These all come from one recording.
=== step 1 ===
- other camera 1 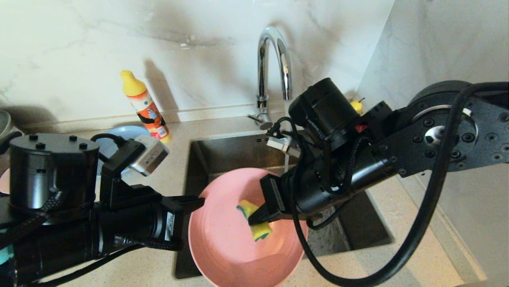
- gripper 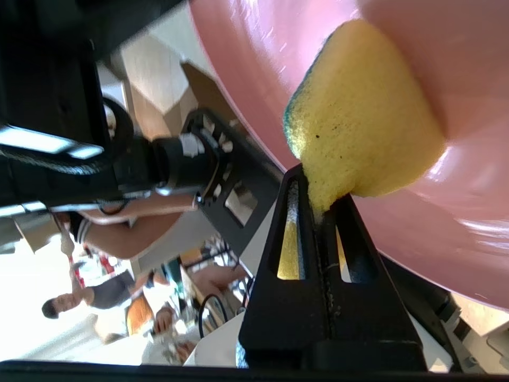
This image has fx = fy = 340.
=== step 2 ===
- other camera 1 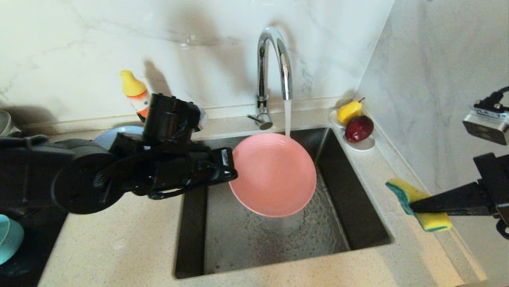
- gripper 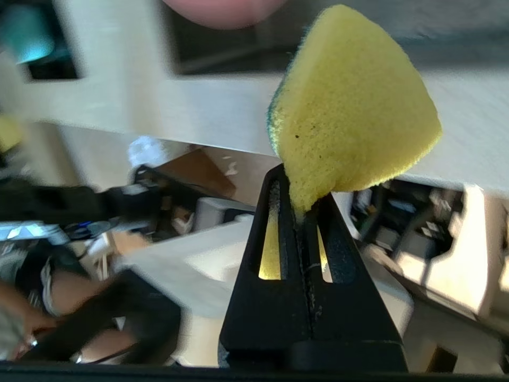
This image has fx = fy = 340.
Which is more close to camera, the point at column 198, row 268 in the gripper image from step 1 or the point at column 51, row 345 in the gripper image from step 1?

the point at column 198, row 268 in the gripper image from step 1

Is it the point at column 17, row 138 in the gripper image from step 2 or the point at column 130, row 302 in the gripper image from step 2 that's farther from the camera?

the point at column 17, row 138 in the gripper image from step 2

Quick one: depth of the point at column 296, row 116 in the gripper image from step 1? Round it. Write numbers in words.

twelve centimetres

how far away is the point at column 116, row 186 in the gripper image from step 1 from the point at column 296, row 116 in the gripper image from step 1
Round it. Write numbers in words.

thirty-six centimetres

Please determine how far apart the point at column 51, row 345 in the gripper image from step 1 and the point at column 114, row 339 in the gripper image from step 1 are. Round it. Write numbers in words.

sixty centimetres

